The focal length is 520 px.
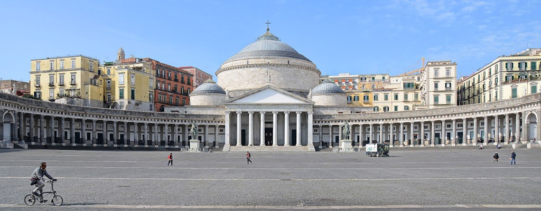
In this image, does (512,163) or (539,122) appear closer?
(512,163)

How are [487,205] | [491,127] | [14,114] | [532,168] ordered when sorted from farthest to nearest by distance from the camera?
1. [491,127]
2. [14,114]
3. [532,168]
4. [487,205]

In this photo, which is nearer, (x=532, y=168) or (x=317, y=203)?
(x=317, y=203)

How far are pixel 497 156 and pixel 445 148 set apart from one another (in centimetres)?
3063

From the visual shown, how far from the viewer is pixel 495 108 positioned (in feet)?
239

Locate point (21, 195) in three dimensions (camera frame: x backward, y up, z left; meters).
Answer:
(-21.81, -3.76, 10.36)

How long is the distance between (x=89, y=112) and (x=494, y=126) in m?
60.5

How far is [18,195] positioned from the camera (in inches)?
856

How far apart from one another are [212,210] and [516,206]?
1099 cm

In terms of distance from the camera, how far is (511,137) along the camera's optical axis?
233ft

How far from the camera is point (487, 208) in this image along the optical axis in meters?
18.6

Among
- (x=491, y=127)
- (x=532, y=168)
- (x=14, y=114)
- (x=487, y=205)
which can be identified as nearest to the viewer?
(x=487, y=205)

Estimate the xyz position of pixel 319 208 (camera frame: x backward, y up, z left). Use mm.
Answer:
(-18812, -3714, -1757)

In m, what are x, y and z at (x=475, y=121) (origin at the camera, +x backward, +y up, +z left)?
(-76.81, -2.37, -30.14)

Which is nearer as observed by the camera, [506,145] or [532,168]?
[532,168]

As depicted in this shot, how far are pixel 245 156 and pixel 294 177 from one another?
2896 cm

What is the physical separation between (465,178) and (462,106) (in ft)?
172

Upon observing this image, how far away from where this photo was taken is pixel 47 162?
135 feet

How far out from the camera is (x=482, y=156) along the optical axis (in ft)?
172

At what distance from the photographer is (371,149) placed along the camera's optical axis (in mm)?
58531

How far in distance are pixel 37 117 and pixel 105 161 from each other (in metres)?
31.5

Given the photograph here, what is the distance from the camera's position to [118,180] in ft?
93.6

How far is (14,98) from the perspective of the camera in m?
64.1
